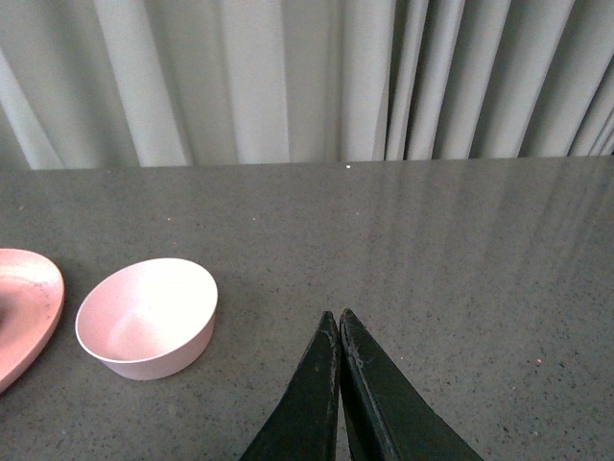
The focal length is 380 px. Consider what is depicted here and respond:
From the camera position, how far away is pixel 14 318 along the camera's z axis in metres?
0.371

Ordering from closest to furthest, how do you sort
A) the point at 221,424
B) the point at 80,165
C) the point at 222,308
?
the point at 221,424
the point at 222,308
the point at 80,165

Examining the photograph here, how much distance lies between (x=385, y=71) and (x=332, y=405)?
0.561 meters

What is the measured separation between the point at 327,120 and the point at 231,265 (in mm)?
316

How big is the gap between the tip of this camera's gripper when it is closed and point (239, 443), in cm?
22.9

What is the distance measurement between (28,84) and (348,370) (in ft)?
2.236

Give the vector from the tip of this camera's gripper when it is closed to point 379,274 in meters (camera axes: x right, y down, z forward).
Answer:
(0.073, 0.022, 0.331)

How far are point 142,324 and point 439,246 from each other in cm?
34.8

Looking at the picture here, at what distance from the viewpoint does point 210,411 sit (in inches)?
11.77

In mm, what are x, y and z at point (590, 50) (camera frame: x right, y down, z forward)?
(416, -272, 557)

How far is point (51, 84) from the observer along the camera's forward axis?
56.9 cm

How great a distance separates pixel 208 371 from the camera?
328mm

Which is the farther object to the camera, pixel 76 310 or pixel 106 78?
pixel 106 78

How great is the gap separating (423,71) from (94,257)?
52.0 centimetres

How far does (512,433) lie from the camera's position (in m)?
0.285

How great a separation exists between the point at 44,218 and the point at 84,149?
0.167 m

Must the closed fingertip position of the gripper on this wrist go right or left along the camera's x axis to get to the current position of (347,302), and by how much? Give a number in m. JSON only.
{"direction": "right", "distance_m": 0.034}

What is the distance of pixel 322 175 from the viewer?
2.086ft

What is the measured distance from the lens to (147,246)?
1.556ft

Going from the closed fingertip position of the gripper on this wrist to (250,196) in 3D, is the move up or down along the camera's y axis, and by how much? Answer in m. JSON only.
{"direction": "up", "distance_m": 0.081}

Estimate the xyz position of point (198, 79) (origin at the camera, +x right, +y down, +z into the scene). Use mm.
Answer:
(-171, -244, 596)

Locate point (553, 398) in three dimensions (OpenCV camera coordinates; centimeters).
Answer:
(20.0, 13.3, 30.9)

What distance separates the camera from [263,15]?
20.42 inches

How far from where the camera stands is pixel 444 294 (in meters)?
0.405

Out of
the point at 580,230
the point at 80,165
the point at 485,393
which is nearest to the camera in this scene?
the point at 485,393

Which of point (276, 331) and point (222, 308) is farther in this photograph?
point (222, 308)
